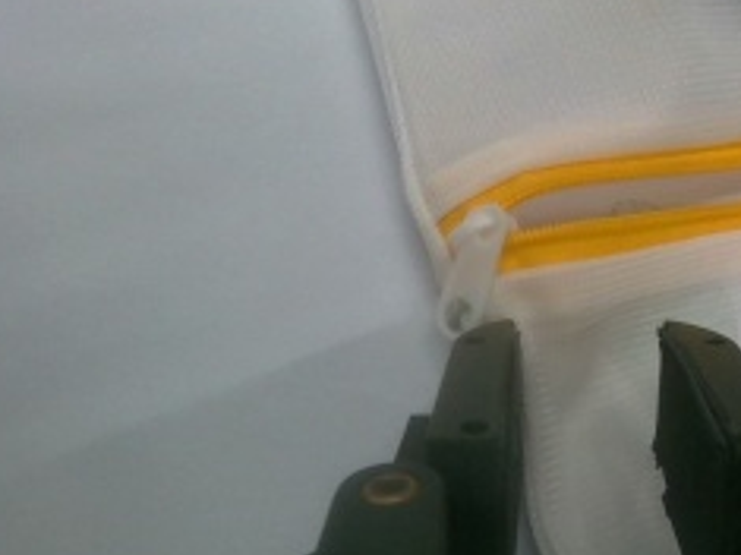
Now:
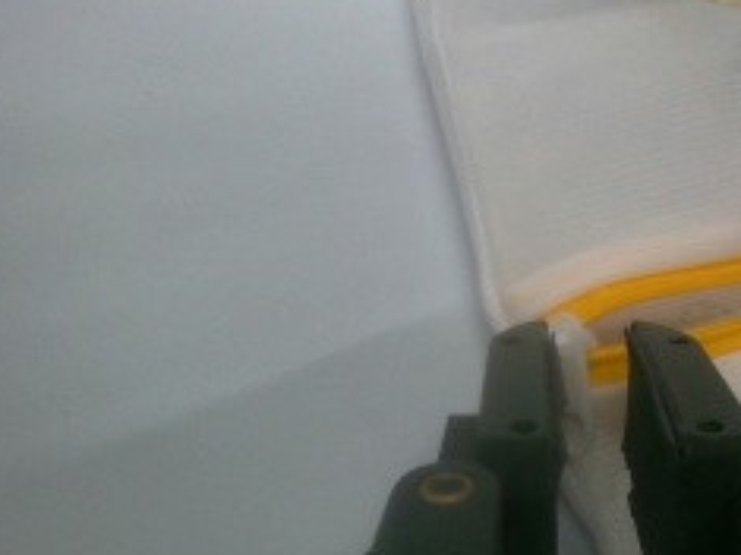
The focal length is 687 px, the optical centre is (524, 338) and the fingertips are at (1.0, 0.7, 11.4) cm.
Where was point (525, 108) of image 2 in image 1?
out of view
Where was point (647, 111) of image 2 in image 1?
[581, 3]
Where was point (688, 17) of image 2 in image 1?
out of view
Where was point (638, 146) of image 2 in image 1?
[572, 38]
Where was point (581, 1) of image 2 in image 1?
out of view
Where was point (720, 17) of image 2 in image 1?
out of view
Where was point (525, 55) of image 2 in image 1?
out of view
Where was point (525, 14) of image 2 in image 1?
out of view
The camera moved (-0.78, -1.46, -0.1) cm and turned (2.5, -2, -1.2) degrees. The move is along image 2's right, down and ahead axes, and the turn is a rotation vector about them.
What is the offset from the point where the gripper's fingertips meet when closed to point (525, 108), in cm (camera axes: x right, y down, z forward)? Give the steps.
In image 1: out of view, so can't triangulate
Estimated depth ≈ 13.0 cm
Right of the camera = (x − centre x) × depth / focal length = (525 − 524) × 13.0 / 687 = 0.0 cm
Down from the camera = (y − centre y) × depth / focal length = (108 − 338) × 13.0 / 687 = -4.4 cm
From the fingertips = (right, down, depth) − fingertips = (0.0, -4.4, 13.0) − (1.0, 0.7, 11.4) = (-1.0, -5.1, 1.6) cm
Between the fingers? no
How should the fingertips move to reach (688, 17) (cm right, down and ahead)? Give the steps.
In image 1: out of view, so can't triangulate
Estimated depth ≈ 14.0 cm
Right of the camera = (x − centre x) × depth / focal length = (688 − 524) × 14.0 / 687 = 3.3 cm
Down from the camera = (y − centre y) × depth / focal length = (17 − 338) × 14.0 / 687 = -6.5 cm
From the fingertips = (right, down, depth) − fingertips = (3.3, -6.5, 14.0) − (1.0, 0.7, 11.4) = (2.3, -7.2, 2.6) cm
Between the fingers? no
